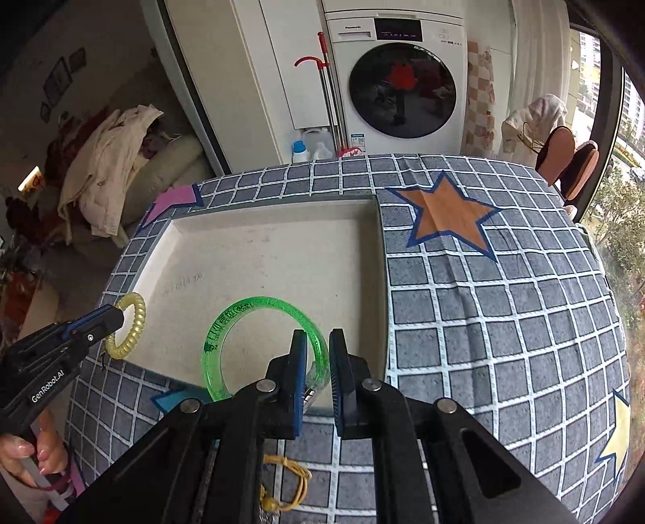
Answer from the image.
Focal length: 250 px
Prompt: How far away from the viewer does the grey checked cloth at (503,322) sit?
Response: 17.6 centimeters

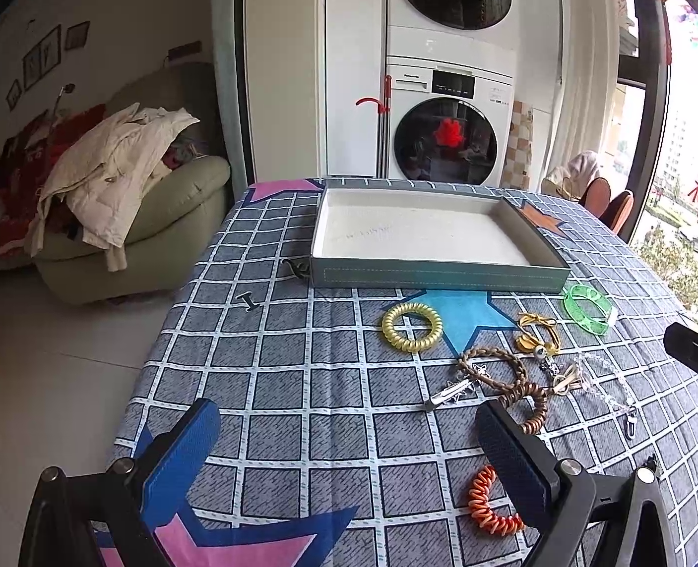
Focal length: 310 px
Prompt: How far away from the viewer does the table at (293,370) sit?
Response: 22.2 centimeters

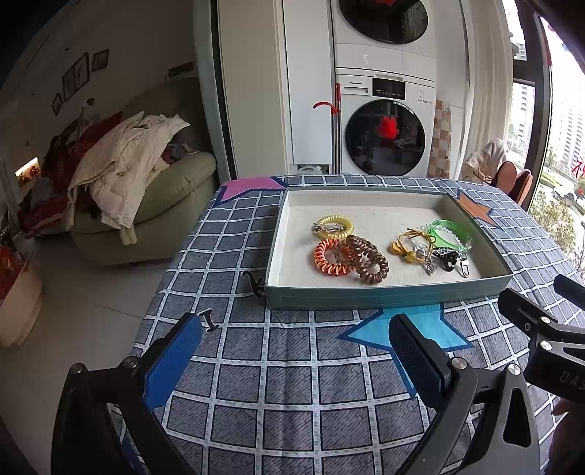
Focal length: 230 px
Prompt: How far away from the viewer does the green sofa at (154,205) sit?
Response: 77.8 centimeters

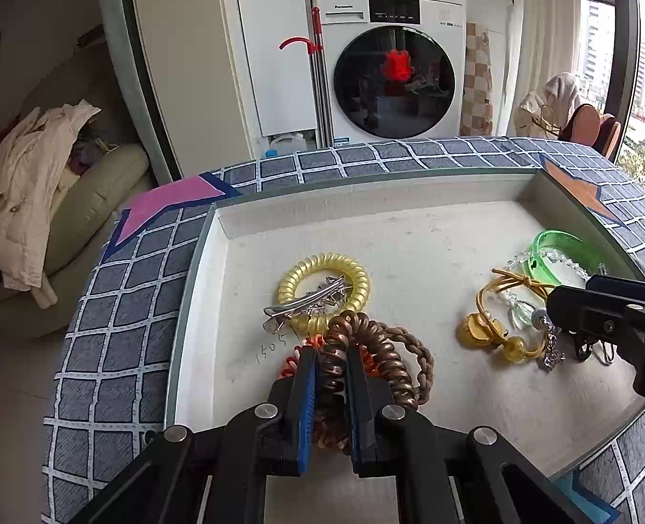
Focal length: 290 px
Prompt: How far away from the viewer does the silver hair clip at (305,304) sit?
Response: 15.8 centimeters

